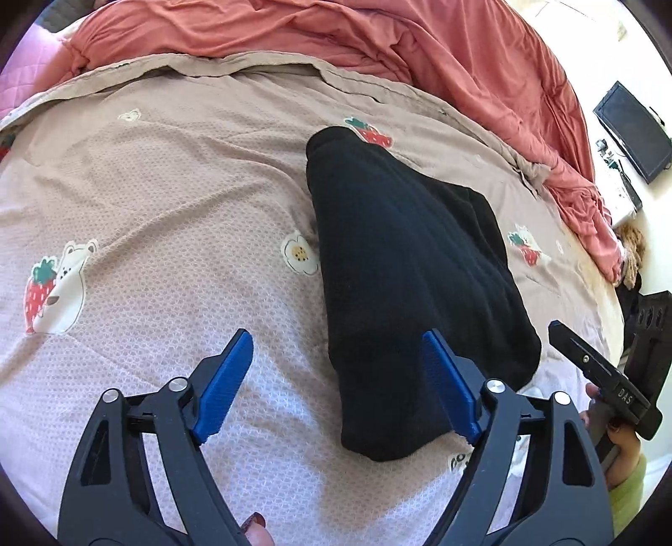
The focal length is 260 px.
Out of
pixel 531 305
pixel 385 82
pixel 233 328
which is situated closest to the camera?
pixel 233 328

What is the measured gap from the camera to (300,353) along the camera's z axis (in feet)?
0.52

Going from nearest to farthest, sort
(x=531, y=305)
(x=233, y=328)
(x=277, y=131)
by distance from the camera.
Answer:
(x=233, y=328)
(x=277, y=131)
(x=531, y=305)

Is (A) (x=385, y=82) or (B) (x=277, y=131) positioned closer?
(B) (x=277, y=131)

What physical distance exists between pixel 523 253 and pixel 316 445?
1.196 ft

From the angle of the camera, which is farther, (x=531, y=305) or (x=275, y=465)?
(x=531, y=305)

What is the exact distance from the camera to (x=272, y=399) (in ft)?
0.44

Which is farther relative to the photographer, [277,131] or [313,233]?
[277,131]

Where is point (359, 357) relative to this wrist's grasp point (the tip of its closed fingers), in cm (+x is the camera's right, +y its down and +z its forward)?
(1.3, 1.2, 0.0)

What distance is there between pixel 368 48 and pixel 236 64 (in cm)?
25.7

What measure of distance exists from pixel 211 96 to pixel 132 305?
26.9 centimetres

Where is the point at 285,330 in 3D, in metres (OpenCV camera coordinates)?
(-0.032, 0.041, 0.162)

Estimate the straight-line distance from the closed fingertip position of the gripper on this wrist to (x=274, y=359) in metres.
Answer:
0.05

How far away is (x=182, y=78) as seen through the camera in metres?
0.25

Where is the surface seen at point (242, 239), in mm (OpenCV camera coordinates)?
(-70, -22, 185)

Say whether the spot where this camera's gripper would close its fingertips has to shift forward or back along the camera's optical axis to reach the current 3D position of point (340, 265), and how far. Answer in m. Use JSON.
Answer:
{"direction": "forward", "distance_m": 0.025}

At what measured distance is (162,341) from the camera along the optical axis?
0.429 ft

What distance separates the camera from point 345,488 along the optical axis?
11.8 cm

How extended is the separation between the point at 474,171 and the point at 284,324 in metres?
0.41

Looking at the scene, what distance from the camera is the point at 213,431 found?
0.206 ft

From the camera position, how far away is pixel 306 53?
0.33 m

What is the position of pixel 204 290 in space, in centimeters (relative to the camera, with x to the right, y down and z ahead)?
(-8.7, 1.5, 15.6)

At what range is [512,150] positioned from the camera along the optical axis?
0.47 m

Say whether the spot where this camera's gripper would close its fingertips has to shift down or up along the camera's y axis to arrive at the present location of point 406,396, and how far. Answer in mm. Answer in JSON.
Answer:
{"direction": "down", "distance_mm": 31}

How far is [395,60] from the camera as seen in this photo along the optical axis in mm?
387

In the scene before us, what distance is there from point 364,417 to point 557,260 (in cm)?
50.8

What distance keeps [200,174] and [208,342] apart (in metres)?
0.15
